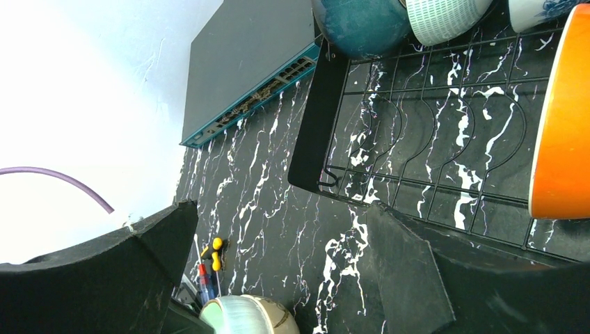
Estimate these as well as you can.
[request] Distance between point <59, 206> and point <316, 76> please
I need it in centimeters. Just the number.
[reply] 68.2
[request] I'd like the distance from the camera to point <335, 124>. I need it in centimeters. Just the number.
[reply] 36.2
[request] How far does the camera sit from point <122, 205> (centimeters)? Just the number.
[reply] 75.8
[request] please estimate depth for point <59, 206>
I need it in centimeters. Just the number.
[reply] 67.8
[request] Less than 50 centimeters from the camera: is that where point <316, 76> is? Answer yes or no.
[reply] Yes.
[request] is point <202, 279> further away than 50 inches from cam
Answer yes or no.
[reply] No.
